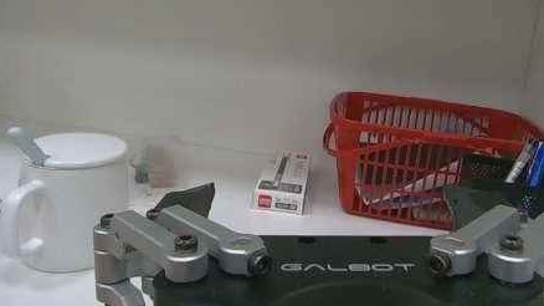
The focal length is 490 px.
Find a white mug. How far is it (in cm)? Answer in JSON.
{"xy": [52, 212], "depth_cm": 38.4}
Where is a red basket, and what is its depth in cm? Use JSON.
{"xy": [400, 147], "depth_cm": 51.7}
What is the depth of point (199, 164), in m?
0.662
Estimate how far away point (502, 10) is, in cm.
64.9
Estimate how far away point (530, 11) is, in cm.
64.4
